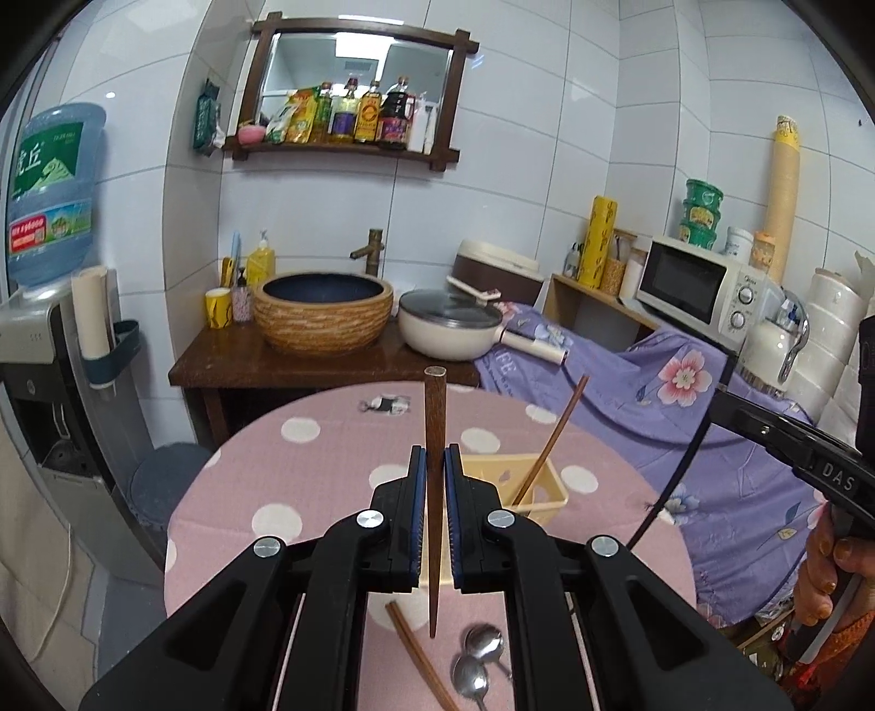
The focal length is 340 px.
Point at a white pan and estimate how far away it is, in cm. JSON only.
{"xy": [442, 324], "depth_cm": 79.8}
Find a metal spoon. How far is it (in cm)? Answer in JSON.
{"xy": [484, 640], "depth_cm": 25.7}
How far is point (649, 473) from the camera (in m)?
0.67
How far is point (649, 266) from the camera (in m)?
0.94
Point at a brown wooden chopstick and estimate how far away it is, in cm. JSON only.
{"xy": [396, 616], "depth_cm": 29.1}
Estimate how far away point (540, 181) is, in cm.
111.8
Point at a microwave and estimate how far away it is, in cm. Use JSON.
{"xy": [712, 295], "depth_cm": 71.2}
